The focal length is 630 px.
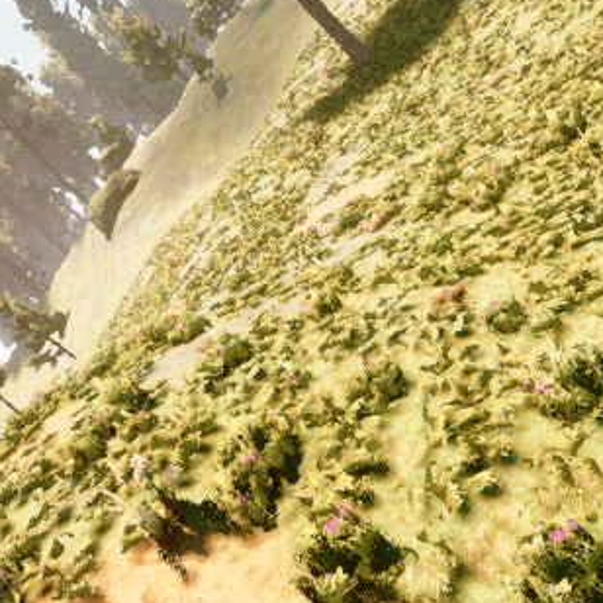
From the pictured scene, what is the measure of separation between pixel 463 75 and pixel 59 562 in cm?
1584

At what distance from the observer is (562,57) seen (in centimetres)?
1393

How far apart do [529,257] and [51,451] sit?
567cm

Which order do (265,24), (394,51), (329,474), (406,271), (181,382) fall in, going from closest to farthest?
(329,474) → (181,382) → (406,271) → (394,51) → (265,24)

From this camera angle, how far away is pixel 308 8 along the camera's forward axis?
26.1m

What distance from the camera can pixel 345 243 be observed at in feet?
37.0

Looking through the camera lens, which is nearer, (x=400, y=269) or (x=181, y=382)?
(x=181, y=382)

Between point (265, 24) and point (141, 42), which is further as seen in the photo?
point (141, 42)

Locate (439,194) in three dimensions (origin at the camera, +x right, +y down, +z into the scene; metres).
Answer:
(2.17, -1.70, 10.45)

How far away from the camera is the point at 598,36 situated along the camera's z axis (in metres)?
13.3

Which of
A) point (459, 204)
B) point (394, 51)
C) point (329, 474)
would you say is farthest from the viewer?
point (394, 51)

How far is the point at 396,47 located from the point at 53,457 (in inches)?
846

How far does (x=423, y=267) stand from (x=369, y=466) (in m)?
3.40

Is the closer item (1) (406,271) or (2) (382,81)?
(1) (406,271)

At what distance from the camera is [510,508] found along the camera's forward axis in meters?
4.51

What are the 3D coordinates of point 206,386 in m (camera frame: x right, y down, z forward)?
(-1.12, 0.99, 7.09)

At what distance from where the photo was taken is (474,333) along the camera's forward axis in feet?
20.5

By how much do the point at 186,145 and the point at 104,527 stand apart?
45.6 m

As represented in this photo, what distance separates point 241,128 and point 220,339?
37038mm

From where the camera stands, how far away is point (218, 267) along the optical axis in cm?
1672

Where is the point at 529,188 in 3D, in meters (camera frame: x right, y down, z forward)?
(3.12, -1.54, 9.11)

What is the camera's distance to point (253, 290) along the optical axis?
34.5ft

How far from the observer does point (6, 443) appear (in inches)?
331
